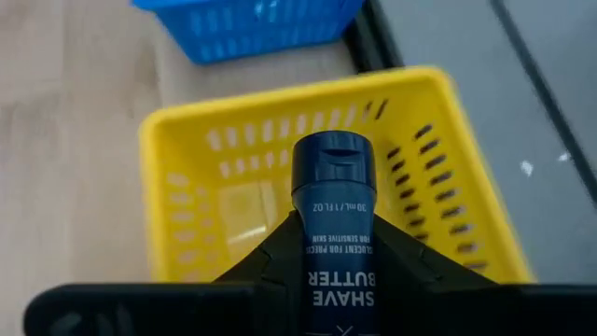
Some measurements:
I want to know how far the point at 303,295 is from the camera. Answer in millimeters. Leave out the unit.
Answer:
75
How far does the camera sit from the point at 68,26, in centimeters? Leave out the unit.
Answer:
16.3
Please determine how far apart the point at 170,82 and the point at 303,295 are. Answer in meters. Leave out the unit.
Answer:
0.134
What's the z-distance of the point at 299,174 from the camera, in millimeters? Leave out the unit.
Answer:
88
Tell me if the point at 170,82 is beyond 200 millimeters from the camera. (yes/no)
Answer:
no
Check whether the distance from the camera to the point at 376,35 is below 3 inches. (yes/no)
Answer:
no
